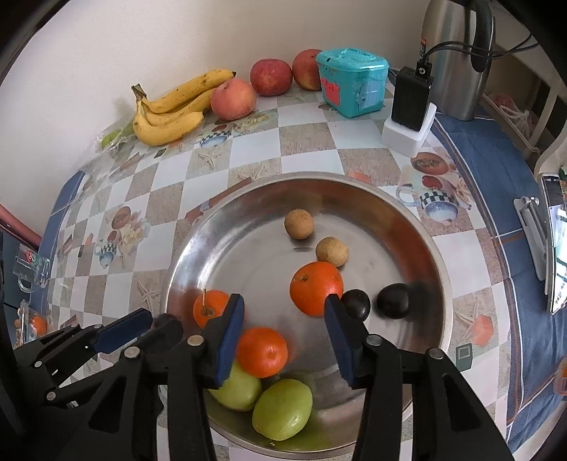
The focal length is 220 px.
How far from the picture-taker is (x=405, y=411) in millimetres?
95

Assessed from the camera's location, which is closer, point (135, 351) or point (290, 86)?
point (135, 351)

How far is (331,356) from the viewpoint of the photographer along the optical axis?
0.153 meters

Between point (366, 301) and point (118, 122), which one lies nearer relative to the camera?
point (366, 301)

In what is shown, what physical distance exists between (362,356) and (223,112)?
0.341 metres

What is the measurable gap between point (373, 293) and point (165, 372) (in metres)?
0.157

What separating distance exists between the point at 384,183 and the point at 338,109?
0.459ft

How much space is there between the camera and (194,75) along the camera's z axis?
0.321 meters

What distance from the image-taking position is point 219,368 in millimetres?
66

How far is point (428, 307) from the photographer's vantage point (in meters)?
0.134

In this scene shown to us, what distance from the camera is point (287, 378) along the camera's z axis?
152mm

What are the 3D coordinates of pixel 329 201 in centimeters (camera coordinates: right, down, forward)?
(4.2, -3.8, 19.0)

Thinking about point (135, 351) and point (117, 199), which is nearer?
point (135, 351)

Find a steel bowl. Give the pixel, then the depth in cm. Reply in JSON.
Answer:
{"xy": [418, 241], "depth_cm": 14.6}

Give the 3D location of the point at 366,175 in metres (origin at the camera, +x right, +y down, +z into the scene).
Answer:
(0.089, -0.073, 0.211)

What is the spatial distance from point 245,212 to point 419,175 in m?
0.192

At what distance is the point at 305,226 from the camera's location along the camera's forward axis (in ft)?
0.598

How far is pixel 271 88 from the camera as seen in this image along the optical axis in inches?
11.53
